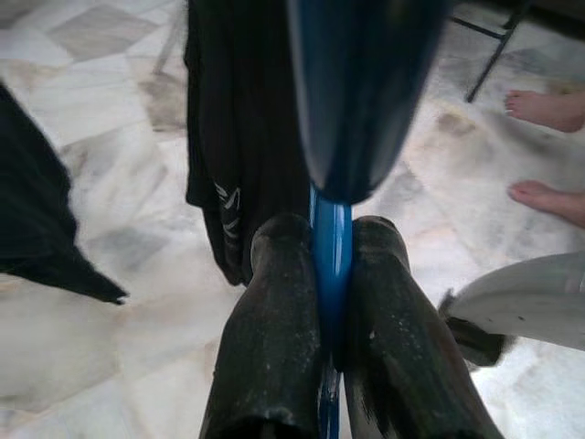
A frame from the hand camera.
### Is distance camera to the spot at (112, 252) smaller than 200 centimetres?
yes

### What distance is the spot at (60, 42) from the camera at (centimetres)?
about 105.0 centimetres

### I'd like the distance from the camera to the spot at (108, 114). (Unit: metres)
about 0.979 metres

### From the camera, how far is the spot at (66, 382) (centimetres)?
about 71.6 centimetres

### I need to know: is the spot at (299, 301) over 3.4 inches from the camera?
no

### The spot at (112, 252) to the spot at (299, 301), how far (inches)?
about 34.9 inches

